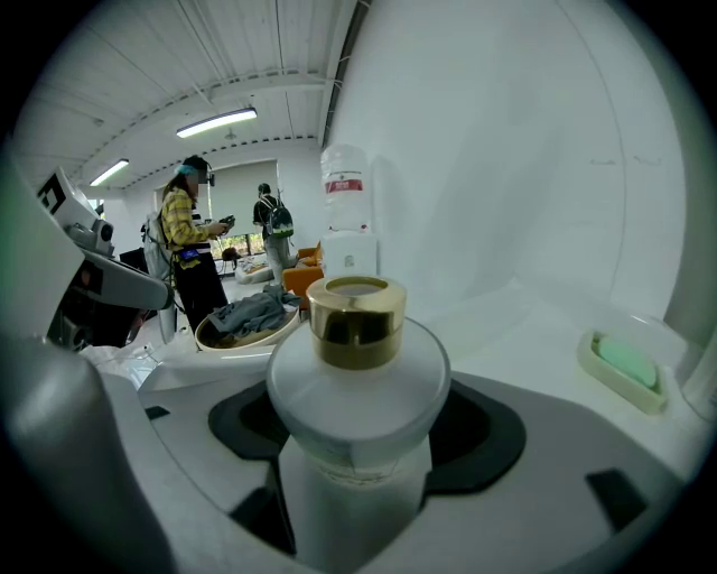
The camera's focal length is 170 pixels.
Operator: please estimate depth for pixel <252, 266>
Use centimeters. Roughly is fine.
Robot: 324 centimeters
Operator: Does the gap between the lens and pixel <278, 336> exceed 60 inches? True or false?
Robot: False
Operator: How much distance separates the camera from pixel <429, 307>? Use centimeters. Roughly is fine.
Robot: 57 centimeters
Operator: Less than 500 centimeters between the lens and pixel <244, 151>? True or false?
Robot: True
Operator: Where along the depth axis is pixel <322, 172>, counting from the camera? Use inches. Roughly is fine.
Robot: 33 inches
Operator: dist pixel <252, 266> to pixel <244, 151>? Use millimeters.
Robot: 2692 millimeters
